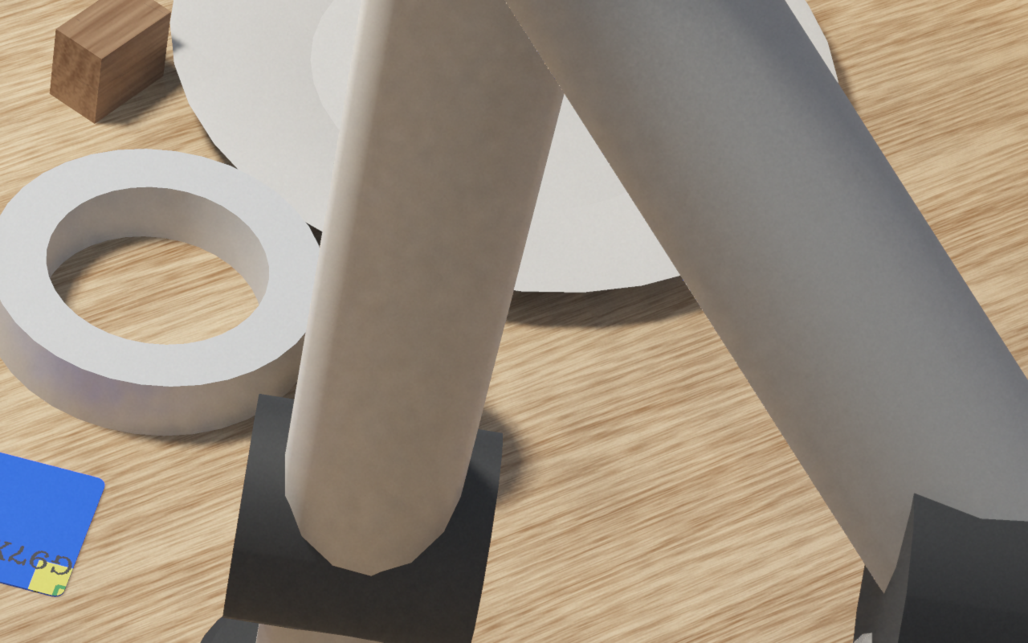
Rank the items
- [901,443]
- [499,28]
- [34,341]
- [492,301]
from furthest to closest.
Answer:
[34,341]
[492,301]
[499,28]
[901,443]

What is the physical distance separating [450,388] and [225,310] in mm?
347

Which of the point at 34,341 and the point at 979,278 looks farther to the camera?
the point at 979,278

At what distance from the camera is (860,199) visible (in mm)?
870

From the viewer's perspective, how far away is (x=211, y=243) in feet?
4.723

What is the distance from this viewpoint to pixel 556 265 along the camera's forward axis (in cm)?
144.5

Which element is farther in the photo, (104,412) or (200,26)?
(200,26)

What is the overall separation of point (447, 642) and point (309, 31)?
0.385m

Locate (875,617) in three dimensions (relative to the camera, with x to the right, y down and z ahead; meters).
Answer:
(0.078, 0.064, 0.891)

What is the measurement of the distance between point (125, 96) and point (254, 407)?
0.519ft

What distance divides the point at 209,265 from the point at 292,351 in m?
0.068

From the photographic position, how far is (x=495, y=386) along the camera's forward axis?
4.653 ft

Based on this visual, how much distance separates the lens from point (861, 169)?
87.3 cm

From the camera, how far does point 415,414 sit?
43.14 inches

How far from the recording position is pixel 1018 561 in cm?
85.9

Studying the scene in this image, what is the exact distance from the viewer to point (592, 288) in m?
1.436

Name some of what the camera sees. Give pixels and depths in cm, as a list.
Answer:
- block (108, 55): 146.1 cm

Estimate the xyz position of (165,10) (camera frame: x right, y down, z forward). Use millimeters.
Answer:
(-126, -112, 1482)
